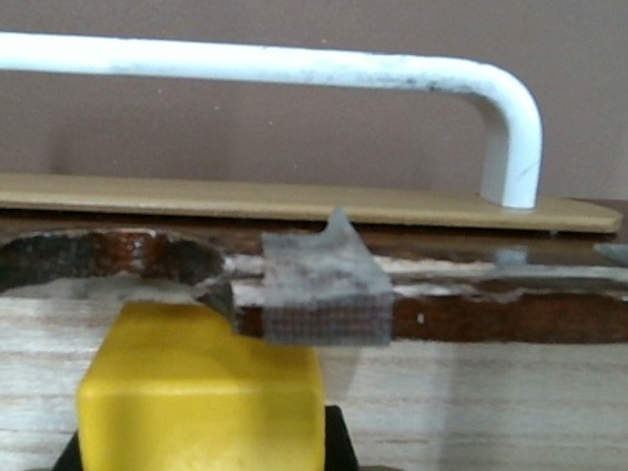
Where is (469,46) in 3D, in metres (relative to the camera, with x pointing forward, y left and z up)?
(0.264, -0.067, 0.083)

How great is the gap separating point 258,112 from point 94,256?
170 mm

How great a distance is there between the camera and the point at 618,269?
102mm

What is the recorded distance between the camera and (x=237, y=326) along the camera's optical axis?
90mm

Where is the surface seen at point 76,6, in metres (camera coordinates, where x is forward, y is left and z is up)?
(0.235, 0.099, 0.095)

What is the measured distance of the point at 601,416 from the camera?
0.597 feet

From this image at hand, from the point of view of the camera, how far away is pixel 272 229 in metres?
0.11

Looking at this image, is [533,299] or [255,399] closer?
[533,299]

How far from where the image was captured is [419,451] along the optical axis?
0.18m

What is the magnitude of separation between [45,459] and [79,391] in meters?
0.07

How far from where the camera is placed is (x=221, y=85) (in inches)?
9.95

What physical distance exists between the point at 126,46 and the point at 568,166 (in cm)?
23.5

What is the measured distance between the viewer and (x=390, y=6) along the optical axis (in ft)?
0.83

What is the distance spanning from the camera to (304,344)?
9.2 centimetres

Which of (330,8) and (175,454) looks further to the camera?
(330,8)

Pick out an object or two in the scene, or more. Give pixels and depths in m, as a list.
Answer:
- yellow block [197, 438]: 0.120 m
- white handle [143, 60]: 0.111 m

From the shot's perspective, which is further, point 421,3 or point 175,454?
point 421,3

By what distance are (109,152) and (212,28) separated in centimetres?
7.0
